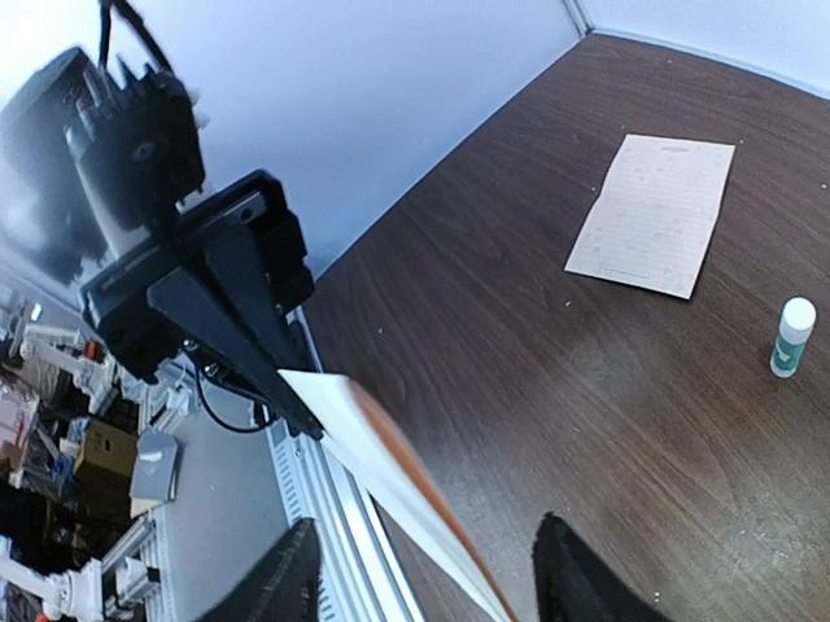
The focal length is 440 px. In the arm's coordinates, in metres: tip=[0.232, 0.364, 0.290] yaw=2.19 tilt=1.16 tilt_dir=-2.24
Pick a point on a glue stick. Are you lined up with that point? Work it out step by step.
Glue stick: at (796, 324)
Where the gripper would land if it went straight down: (625, 563)
Error right in the picture ~ 0.160 m
Error up in the picture ~ 0.104 m
Picture right, in the arm's axes = (cos(yaw), sin(yaw)) = (cos(2.19), sin(2.19)) = (-0.580, 0.814)
Picture up, in the arm's axes = (-sin(yaw), cos(yaw)) = (-0.814, -0.580)
Move = error right * picture right + error up * picture up = 0.160 * (-0.580, 0.814) + 0.104 * (-0.814, -0.580) = (-0.177, 0.070) m
Target = tip + move = (0.232, 0.364) + (-0.177, 0.070) = (0.055, 0.434) m
Distance to move = sqrt((-0.177)**2 + 0.070**2) = 0.190 m
Lined up (within 0.02 m)? 0.190 >= 0.02, so no
